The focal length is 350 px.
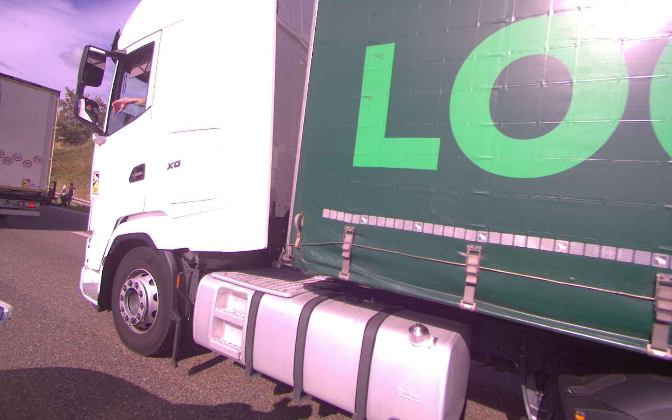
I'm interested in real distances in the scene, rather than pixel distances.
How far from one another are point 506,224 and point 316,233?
1067 millimetres

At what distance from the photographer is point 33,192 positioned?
367 inches

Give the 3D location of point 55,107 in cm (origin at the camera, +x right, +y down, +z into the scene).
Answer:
(-825, -315, 1010)

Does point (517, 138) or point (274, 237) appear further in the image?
point (274, 237)

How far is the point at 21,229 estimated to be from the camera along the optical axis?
9802mm

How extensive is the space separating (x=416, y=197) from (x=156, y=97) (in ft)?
8.73

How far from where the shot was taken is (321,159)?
85.5 inches

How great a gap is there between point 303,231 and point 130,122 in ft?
8.44

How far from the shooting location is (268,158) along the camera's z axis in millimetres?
2429

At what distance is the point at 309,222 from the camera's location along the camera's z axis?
2.16 metres

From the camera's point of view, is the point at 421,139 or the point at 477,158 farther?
the point at 421,139

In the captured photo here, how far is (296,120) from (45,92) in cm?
1067

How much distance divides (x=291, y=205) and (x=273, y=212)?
31.3 inches

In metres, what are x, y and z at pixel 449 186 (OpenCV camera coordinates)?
(0.58, -0.16, 1.79)

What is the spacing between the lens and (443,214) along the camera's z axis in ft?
5.92

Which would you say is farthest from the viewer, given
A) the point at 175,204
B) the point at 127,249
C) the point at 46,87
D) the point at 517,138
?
the point at 46,87

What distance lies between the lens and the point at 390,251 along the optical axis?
1.90 m

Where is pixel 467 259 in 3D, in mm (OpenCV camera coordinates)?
(645, 194, 1721)

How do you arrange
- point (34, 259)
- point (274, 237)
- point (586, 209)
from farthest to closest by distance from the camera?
point (34, 259), point (274, 237), point (586, 209)

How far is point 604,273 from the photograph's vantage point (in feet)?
4.67

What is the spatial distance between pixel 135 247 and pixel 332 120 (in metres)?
2.71

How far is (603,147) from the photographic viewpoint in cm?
147

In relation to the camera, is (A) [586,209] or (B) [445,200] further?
(B) [445,200]
